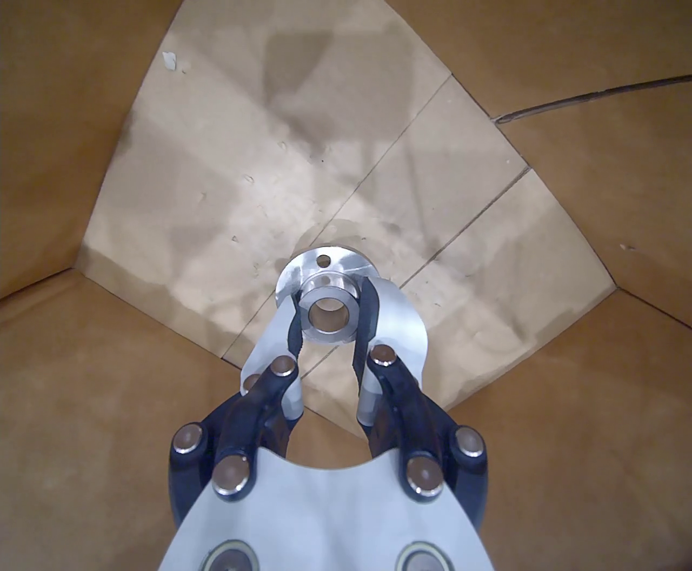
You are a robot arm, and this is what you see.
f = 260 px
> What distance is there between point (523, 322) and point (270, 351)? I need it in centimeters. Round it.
17 centimeters.
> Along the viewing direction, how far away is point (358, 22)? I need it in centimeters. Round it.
11 centimeters.
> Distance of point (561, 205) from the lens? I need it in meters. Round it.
0.14 meters.
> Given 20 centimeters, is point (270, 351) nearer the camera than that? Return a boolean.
True
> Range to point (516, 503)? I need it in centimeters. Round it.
14 centimeters.
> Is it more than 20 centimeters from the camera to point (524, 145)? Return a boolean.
False
